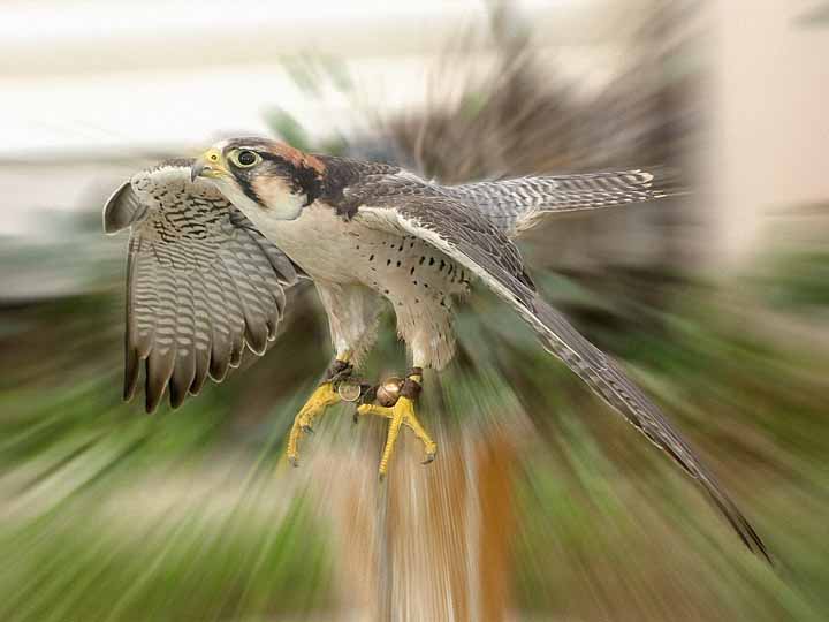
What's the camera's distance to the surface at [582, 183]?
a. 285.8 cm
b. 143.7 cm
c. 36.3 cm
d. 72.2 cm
d
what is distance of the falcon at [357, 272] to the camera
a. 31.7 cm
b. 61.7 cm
b
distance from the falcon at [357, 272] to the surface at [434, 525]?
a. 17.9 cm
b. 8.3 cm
a
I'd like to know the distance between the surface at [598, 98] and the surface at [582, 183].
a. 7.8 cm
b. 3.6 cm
a
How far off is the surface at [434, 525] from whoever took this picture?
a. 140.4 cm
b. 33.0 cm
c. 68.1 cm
c
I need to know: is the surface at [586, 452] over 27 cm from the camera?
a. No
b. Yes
b
